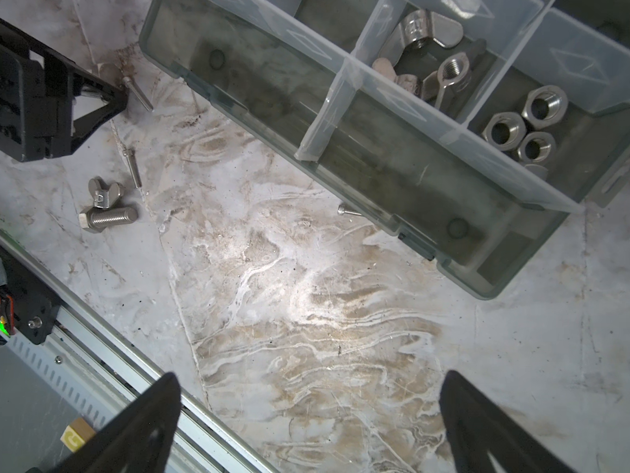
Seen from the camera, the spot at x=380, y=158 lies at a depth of 21.3 cm.
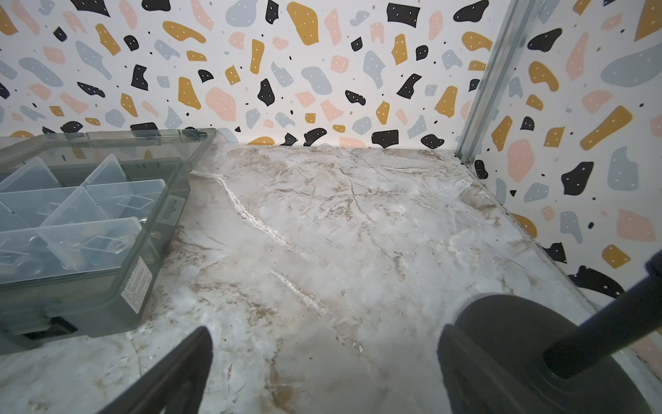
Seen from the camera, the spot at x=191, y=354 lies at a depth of 8.0 cm.
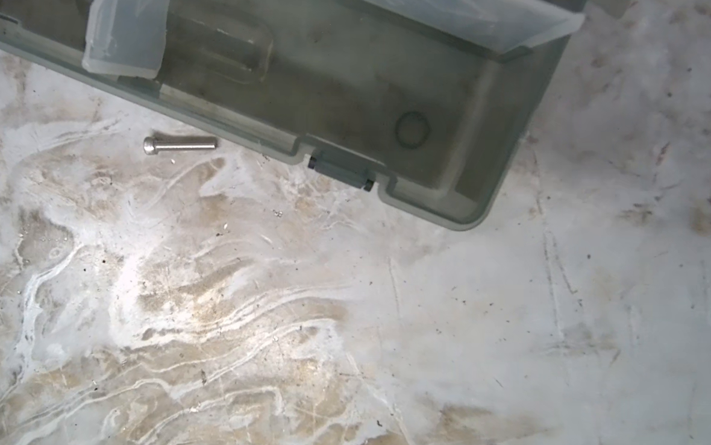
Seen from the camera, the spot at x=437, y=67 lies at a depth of 19.2 cm.
